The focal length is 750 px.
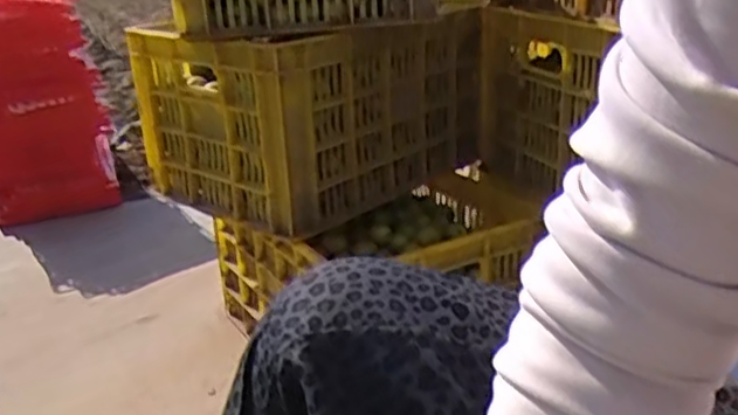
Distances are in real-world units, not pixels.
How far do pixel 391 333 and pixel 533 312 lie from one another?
9.7cm

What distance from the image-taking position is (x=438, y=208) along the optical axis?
1.335m

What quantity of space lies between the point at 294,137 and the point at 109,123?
1.623 m

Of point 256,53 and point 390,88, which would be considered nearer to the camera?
point 256,53

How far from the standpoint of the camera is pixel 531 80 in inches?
45.59

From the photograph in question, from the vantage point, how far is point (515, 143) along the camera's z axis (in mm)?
1232

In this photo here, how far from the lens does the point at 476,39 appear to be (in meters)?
1.247

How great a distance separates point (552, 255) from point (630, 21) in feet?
0.354

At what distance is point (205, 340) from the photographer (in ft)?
4.764

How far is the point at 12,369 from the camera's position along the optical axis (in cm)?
139.9

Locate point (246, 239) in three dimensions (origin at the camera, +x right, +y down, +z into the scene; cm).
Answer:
(-20.8, 5.4, 127.6)

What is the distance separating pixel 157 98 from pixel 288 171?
0.300 metres

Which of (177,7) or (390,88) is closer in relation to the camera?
(177,7)

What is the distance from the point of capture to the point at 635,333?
30.1 centimetres

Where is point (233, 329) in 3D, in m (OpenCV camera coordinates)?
(-0.267, 0.239, 1.480)

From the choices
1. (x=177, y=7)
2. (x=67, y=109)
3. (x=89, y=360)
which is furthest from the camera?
(x=67, y=109)

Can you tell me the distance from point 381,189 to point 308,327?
2.579ft

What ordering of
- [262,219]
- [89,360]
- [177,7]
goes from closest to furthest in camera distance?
1. [177,7]
2. [262,219]
3. [89,360]

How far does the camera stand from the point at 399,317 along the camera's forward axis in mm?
420

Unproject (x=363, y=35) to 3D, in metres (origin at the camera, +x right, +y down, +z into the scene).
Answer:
(-0.008, -0.236, 1.036)

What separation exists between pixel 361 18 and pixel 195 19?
0.717 feet

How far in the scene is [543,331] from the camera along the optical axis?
1.099ft

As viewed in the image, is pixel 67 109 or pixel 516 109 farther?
pixel 67 109
